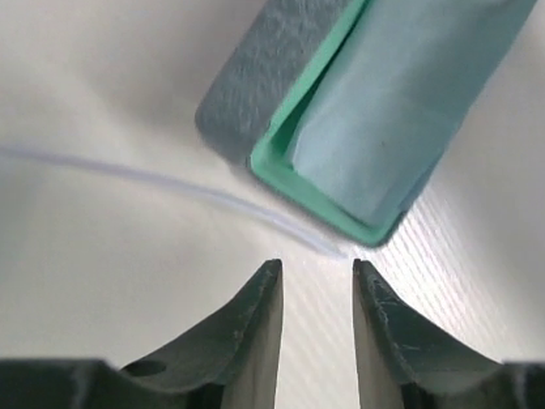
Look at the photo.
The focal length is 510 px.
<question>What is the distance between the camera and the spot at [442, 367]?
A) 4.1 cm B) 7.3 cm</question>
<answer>B</answer>
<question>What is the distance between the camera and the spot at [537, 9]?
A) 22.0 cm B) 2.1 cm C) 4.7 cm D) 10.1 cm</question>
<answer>A</answer>
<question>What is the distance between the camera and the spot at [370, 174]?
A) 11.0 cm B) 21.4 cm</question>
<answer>B</answer>
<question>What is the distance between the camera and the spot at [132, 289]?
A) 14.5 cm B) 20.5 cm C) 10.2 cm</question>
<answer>B</answer>
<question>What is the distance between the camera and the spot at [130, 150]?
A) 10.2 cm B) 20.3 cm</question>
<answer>B</answer>
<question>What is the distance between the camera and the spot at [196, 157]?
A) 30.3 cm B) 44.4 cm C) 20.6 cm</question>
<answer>C</answer>
